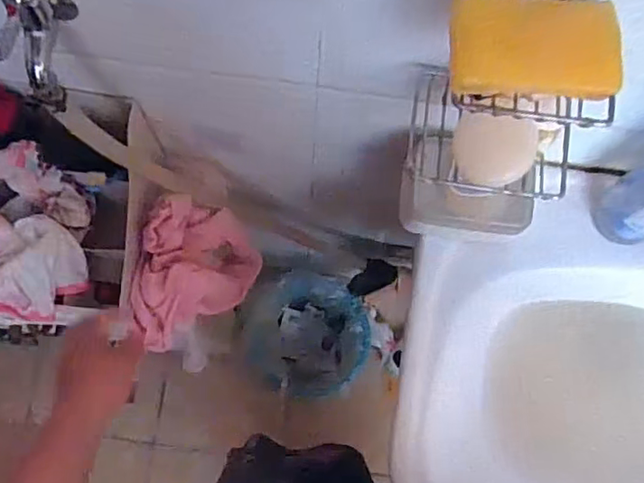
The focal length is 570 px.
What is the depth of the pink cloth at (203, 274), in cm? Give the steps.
Opposite edges: (174, 195), (174, 350)
True size ≈ 19.8 cm
Size in the image = 350 - 195 = 155 px
Depth = focal length · true size / size in the image = 570 · 19.8 / 155 = 72.8 cm
